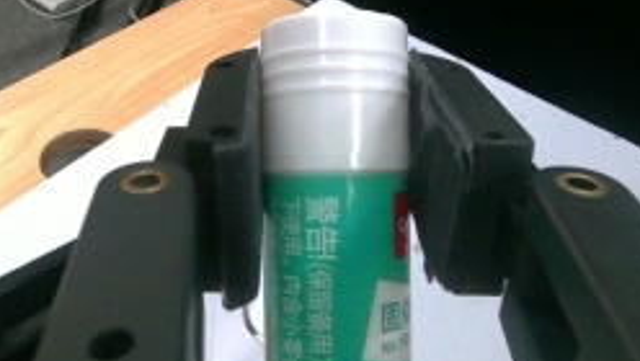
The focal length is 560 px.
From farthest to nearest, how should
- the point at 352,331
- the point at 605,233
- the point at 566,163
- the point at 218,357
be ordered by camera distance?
1. the point at 566,163
2. the point at 218,357
3. the point at 352,331
4. the point at 605,233

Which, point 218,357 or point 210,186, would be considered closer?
point 210,186

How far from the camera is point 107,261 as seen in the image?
61mm

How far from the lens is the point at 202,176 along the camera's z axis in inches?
3.18

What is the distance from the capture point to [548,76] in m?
1.09

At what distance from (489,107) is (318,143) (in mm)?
28

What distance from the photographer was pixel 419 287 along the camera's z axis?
29.0cm

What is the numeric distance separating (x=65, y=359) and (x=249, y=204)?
37 mm

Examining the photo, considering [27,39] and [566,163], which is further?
[27,39]

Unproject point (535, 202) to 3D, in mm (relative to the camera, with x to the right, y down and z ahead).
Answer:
(29, 3, 76)

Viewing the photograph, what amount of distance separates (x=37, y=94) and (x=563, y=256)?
14.47 inches

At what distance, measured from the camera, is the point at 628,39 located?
0.98 meters

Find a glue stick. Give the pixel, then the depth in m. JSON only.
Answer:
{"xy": [334, 230], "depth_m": 0.091}

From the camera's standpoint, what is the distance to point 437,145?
88mm

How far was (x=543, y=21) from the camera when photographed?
3.420 feet

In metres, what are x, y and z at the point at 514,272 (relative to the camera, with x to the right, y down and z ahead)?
(0.028, 0.013, 0.082)

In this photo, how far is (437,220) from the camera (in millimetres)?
89
